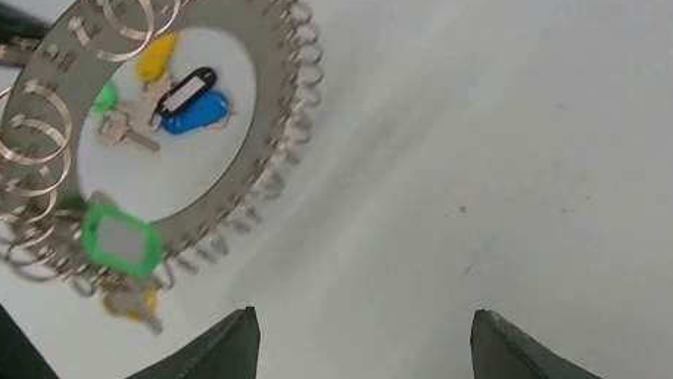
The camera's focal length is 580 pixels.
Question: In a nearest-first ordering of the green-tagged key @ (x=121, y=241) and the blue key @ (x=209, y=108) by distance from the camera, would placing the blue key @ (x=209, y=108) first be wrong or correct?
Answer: wrong

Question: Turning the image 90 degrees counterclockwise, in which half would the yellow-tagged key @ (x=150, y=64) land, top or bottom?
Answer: bottom

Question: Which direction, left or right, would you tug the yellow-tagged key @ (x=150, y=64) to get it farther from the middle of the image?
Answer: left

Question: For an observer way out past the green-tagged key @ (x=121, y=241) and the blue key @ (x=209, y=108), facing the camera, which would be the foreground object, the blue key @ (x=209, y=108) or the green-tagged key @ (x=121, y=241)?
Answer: the blue key

